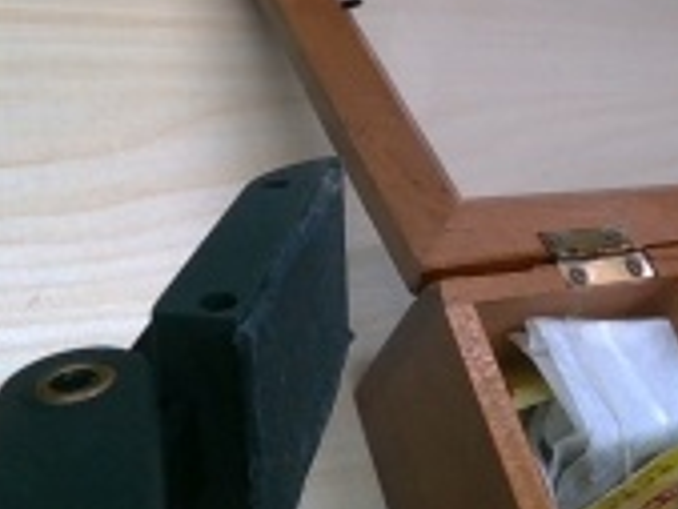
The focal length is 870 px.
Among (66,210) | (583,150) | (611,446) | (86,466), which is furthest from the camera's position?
(583,150)

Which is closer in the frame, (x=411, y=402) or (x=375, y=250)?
(x=411, y=402)

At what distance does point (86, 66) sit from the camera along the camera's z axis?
240mm

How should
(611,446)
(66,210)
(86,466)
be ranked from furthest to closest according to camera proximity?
(66,210), (611,446), (86,466)

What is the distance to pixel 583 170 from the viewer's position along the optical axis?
22.8cm

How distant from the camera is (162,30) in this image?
256mm

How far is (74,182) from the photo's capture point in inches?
8.62

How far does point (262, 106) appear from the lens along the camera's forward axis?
25.0 centimetres

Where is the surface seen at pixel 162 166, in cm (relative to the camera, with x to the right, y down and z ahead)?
(-4.3, -2.3, 22.9)

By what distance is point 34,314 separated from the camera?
19.8 cm

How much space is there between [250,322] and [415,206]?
11.7 centimetres

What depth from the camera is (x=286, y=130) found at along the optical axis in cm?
24.9

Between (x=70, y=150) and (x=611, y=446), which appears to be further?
(x=70, y=150)

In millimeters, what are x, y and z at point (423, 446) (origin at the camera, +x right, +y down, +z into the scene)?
(17, 38, 177)

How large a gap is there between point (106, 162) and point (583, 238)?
0.385 ft

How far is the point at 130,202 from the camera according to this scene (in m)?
0.22

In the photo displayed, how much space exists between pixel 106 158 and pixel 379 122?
7.0 cm

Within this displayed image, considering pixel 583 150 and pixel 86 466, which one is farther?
pixel 583 150

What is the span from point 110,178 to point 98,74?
0.113 feet

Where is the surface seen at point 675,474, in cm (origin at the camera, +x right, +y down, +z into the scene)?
(6.8, 4.5, 17.1)

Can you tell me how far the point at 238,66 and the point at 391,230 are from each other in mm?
98

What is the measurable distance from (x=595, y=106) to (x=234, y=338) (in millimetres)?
211

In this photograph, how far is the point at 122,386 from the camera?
2.70 inches
